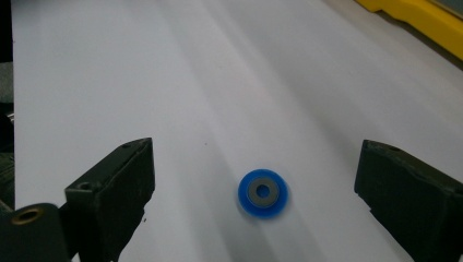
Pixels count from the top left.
**What's the minimum gripper opening that fits around the blue wheel at (x=262, y=189)? Roughly is fine.**
3 cm.

**distance from camera to the blue wheel at (x=262, y=189)?
A) 29 cm
B) 15 cm**
B

